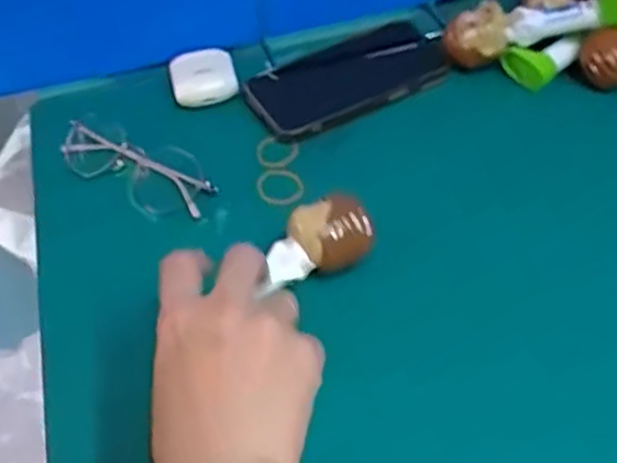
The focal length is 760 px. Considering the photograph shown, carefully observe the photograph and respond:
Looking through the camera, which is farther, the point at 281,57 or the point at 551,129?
the point at 281,57

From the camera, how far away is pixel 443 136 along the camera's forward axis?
1.793 feet

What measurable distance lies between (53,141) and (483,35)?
0.323 metres

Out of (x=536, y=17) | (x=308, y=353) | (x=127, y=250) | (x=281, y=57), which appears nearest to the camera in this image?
(x=308, y=353)

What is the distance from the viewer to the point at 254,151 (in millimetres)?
533

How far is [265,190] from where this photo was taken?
50.4 cm

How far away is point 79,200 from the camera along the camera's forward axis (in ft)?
1.723

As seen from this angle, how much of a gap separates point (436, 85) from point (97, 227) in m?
0.263

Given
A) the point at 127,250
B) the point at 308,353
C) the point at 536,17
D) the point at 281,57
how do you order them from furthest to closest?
the point at 281,57
the point at 536,17
the point at 127,250
the point at 308,353

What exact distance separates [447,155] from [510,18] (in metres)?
0.112

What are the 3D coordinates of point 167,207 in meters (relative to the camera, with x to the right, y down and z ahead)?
(-0.093, -0.016, 0.500)

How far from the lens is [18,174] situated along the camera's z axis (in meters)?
0.891

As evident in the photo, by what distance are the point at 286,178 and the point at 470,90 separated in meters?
0.160

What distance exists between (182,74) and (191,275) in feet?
0.888

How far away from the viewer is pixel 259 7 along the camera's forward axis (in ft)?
2.153

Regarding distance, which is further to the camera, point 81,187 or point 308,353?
point 81,187

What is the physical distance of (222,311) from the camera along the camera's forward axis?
0.317 m

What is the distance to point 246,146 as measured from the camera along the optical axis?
21.26 inches

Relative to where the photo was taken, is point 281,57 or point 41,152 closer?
point 41,152

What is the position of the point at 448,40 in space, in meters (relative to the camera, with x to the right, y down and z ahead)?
(0.104, -0.142, 0.568)

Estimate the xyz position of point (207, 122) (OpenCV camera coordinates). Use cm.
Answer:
(-7.6, -8.1, 56.7)

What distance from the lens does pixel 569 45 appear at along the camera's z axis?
0.554 meters

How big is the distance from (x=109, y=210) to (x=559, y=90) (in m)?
0.333
